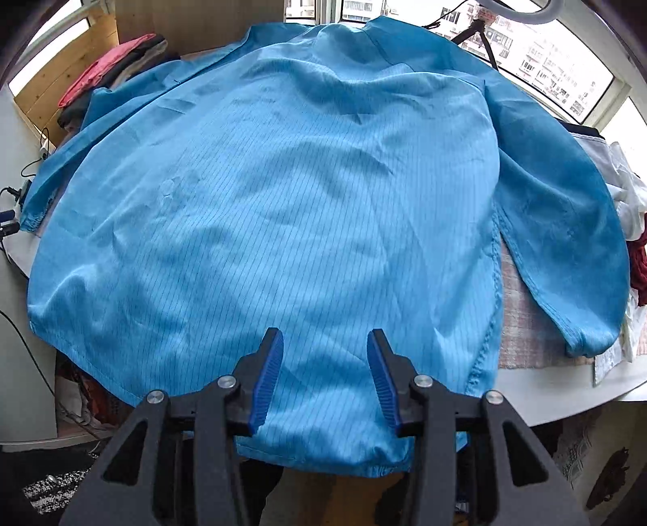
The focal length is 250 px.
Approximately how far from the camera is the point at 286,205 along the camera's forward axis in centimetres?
20.6

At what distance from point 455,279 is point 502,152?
0.245 metres

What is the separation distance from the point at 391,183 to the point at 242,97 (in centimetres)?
26.3

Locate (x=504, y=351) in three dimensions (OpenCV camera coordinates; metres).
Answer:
(0.178, 0.083, 0.188)

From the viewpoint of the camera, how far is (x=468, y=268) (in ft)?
0.585

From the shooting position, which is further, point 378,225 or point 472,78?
point 472,78

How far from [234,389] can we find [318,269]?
0.122 m

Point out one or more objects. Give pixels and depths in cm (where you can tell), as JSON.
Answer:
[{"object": "tripod", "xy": [479, 28]}, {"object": "blue coat", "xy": [282, 194], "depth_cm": 21.0}]

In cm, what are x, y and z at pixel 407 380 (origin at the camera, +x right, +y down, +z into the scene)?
(3.0, 4.1, 8.0)

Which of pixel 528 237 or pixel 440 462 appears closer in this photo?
pixel 440 462

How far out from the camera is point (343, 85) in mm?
264

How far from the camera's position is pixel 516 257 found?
224mm

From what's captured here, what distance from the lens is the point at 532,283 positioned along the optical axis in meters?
0.211

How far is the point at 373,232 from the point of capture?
0.639ft

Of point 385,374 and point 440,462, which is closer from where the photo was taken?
point 440,462

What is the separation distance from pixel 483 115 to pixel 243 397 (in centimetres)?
37.9

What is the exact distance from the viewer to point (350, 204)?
0.205m

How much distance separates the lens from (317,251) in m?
0.190
